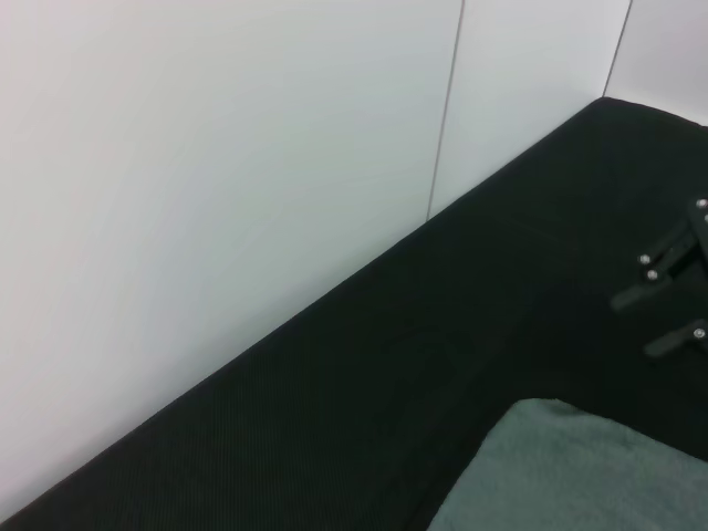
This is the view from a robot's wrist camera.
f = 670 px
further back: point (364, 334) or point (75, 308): Point (364, 334)
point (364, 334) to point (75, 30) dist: 24cm
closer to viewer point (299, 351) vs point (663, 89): Point (299, 351)
